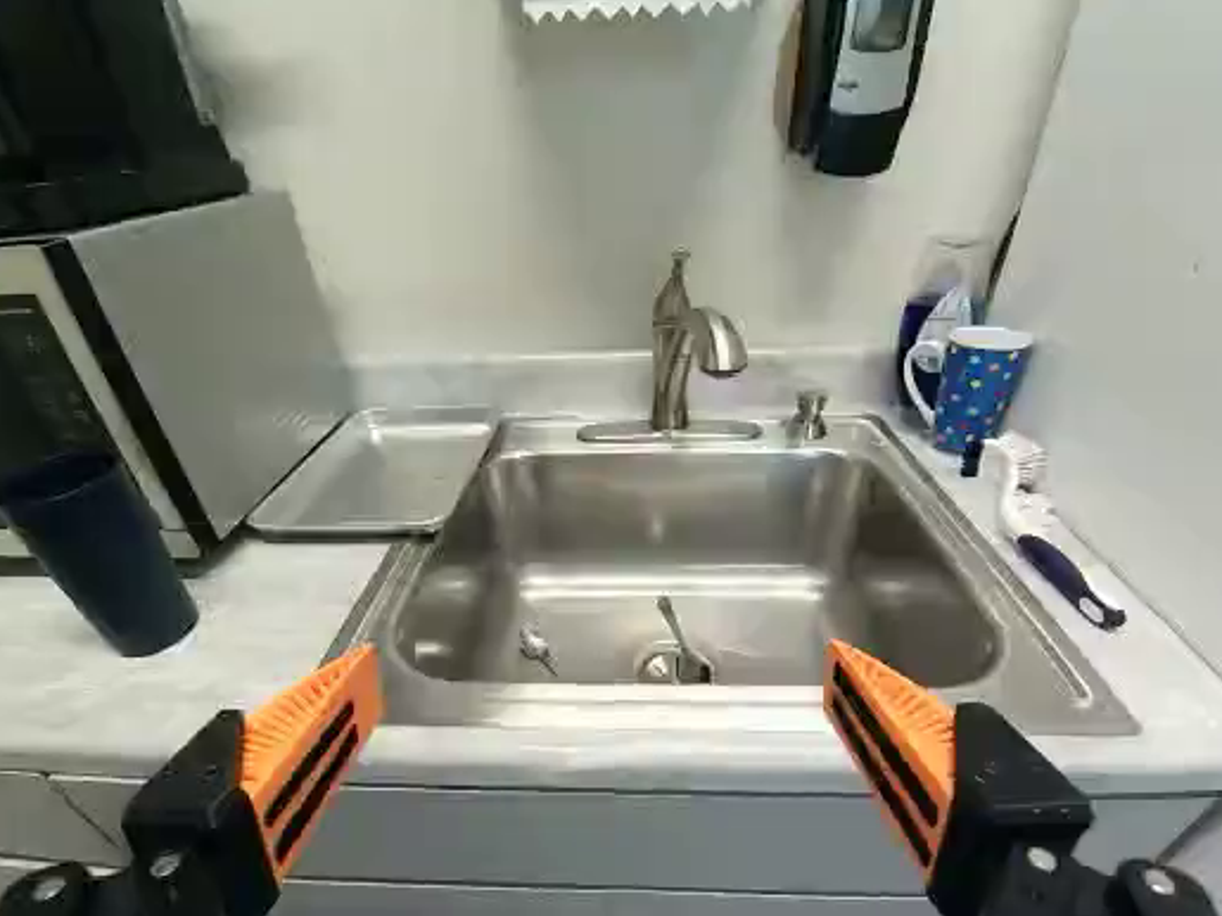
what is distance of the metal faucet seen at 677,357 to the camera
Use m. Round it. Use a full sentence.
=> The metal faucet seen at 677,357 lies at roughly 0.70m from the camera.
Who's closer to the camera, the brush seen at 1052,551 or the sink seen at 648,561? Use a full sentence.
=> Comparing the brush seen at 1052,551 with the sink seen at 648,561, the nearer to the camera is the brush.
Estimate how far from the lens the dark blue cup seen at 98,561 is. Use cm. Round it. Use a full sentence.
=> In this image, the depth of the dark blue cup seen at 98,561 is roughly 43cm.
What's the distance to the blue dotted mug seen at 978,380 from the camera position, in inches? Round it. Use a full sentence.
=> Along the camera's viewing axis, the blue dotted mug seen at 978,380 is 26in out.
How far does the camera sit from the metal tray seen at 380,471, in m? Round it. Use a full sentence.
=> Looking through the camera, the metal tray seen at 380,471 is about 0.75m away.
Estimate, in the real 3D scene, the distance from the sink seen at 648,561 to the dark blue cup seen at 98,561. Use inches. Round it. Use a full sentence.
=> Measured in 3D, the distance from the sink seen at 648,561 to the dark blue cup seen at 98,561 is 24in.
